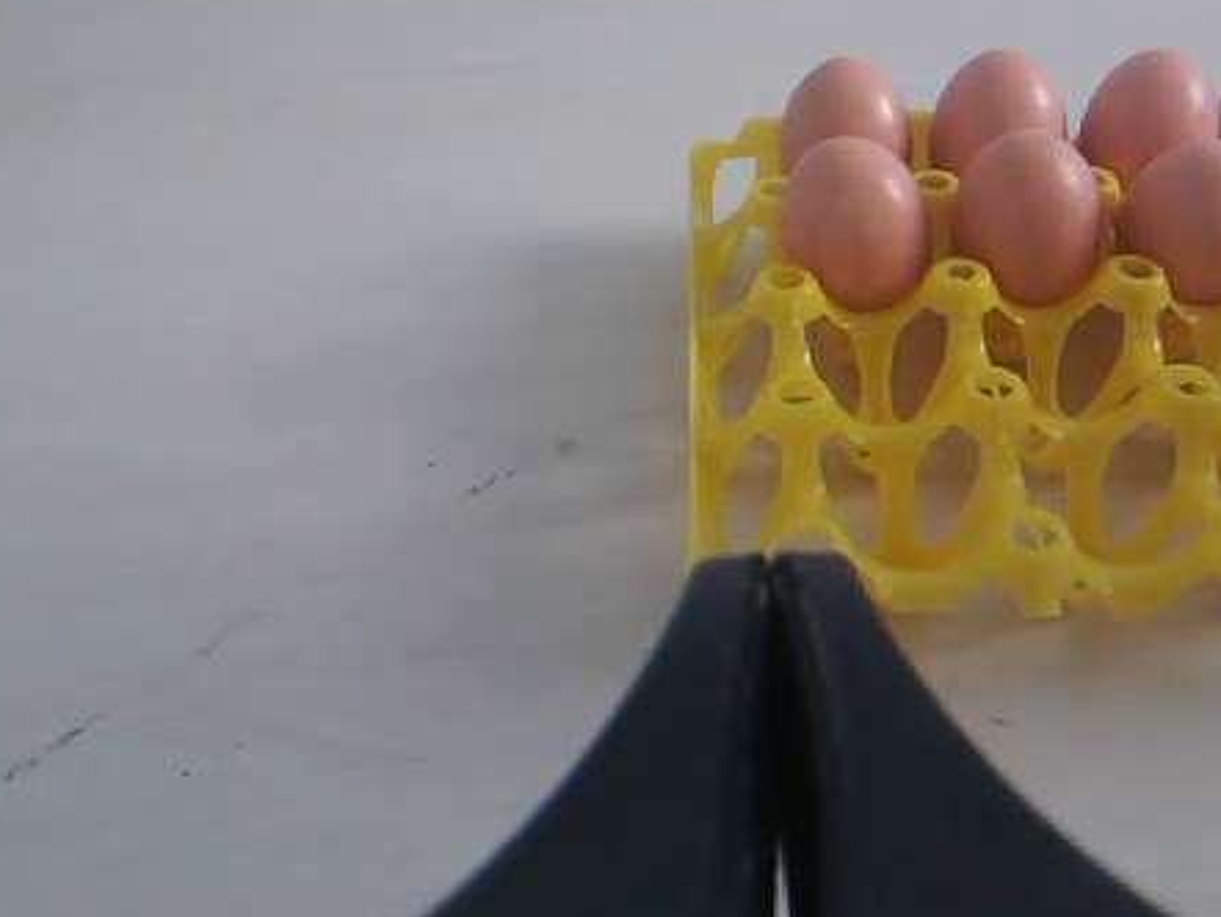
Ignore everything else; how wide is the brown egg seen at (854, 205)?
2 inches.
